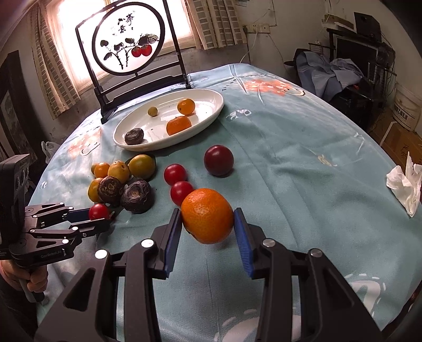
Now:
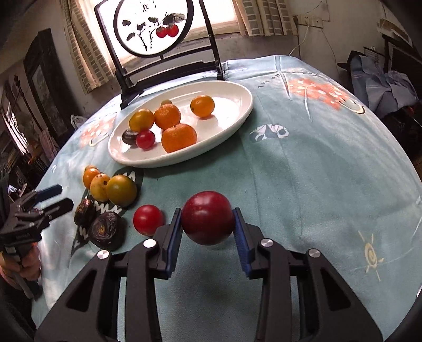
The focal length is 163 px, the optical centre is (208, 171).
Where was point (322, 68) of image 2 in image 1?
[271, 68]
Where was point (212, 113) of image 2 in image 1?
[194, 111]
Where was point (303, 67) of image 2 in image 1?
[254, 71]
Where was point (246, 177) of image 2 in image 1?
[231, 140]
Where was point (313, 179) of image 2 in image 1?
[272, 131]
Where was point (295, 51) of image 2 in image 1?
[245, 58]
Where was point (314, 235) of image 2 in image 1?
[283, 154]
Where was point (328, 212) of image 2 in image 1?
[286, 143]
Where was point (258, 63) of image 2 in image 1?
[216, 72]
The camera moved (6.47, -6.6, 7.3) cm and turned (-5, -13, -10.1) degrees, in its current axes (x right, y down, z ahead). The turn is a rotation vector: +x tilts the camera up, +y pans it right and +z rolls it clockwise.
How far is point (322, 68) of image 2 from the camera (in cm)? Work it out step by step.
Same point in image 1: (271, 68)
Lens distortion: too large to triangulate
Estimated depth ≈ 74.5 cm
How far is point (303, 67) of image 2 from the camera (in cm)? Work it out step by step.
Same point in image 1: (254, 71)
Lens distortion: too large to triangulate
Estimated depth ≈ 34.2 cm
